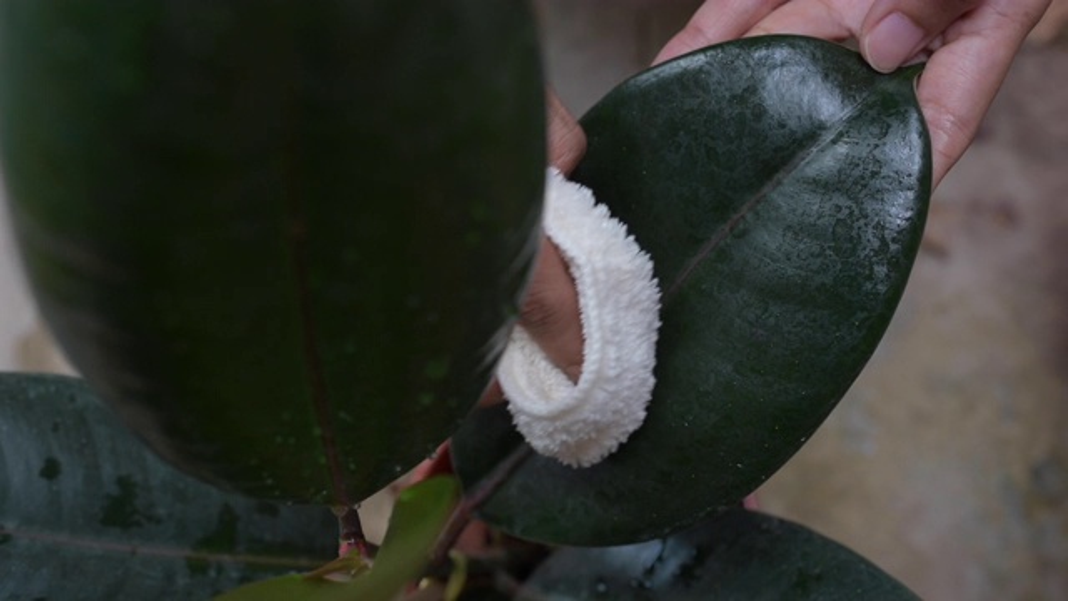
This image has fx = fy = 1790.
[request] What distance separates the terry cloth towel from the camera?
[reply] About 54.9 centimetres
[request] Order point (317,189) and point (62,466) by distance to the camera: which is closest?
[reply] Point (317,189)
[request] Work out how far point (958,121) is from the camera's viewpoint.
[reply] About 61.3 centimetres
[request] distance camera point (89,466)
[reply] About 60.4 centimetres
